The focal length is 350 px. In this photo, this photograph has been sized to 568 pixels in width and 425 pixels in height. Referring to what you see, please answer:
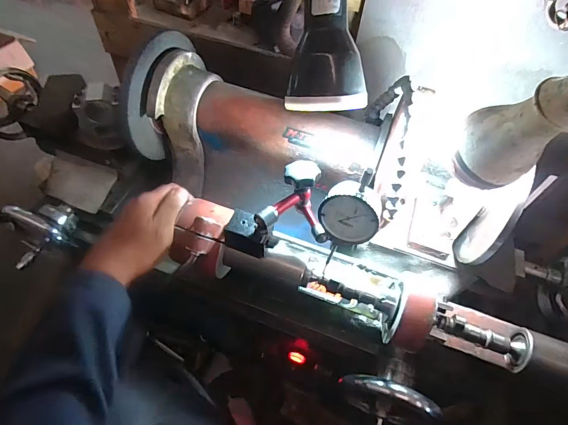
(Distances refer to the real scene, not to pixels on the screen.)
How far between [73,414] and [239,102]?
38.4 centimetres

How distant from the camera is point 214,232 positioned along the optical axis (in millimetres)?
375

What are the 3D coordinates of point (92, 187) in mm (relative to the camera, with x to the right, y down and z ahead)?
(-323, -42, 584)

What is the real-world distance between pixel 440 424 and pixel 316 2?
0.887 meters

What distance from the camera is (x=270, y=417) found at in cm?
77.6

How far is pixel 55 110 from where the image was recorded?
1.789ft

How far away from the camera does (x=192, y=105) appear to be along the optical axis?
0.480 meters

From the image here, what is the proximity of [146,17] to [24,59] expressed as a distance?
67.8cm

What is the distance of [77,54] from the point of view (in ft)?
7.130

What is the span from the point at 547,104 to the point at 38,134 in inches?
27.52

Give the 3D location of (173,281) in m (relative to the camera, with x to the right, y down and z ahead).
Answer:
(-0.178, 0.111, 0.558)

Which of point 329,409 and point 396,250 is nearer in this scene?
point 396,250

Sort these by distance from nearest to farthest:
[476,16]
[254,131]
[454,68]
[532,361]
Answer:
[532,361]
[254,131]
[476,16]
[454,68]

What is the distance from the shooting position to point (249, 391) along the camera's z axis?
81.0 cm

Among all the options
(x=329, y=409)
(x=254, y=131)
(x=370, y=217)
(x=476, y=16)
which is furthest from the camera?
(x=329, y=409)

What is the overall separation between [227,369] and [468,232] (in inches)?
25.18

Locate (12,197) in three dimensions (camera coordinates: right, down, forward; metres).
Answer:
(-1.144, -0.063, 1.464)

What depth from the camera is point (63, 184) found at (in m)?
0.584

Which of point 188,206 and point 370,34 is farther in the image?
point 370,34

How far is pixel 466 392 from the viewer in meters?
0.820

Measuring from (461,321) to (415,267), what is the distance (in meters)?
0.175

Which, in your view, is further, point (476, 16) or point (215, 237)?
point (476, 16)

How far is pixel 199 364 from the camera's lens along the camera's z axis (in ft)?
2.561
